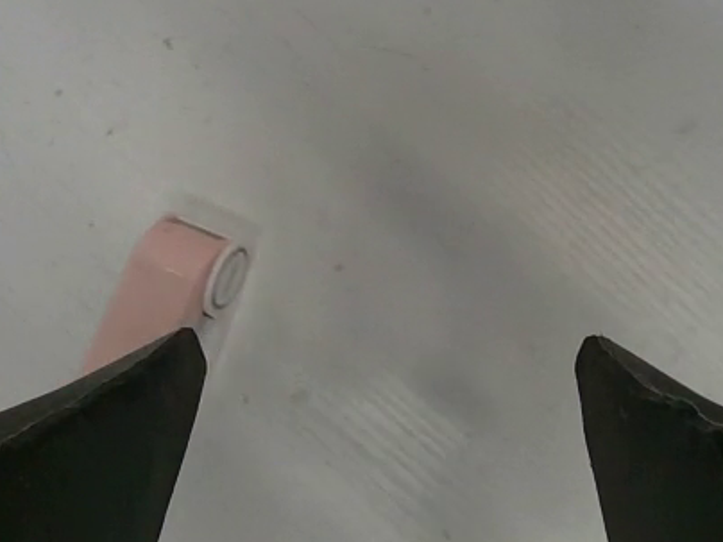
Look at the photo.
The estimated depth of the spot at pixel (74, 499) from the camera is 0.10 metres.
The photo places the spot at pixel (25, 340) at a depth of 0.26 metres.
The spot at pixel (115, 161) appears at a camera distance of 0.25 metres.
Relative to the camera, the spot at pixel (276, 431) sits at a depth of 0.24 metres.
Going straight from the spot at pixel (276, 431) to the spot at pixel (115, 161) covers 0.11 metres.
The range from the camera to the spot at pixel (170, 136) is 0.24 metres.
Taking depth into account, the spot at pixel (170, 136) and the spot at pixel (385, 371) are 0.11 metres apart.
